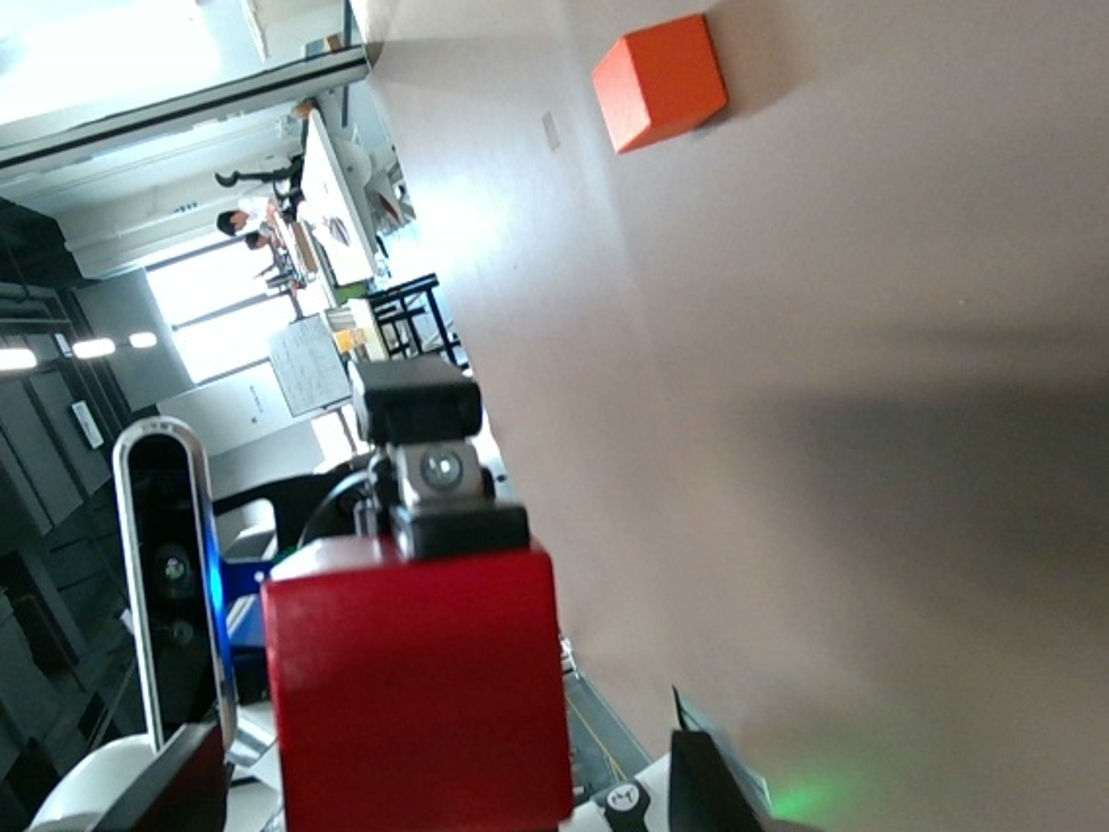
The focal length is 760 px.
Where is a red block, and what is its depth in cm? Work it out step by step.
Position in the image: (414, 672)
Edge pixels: (274, 701), (561, 674)
Apparent size = √((561 − 274)² + (701 − 674)²) = 288 px
True size ≈ 5.3 cm
Depth = focal length × true size / apparent size = 760 × 5.3 / 288 = 14.0 cm
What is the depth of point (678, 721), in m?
0.923
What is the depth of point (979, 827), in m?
0.429
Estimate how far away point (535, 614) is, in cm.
13.9
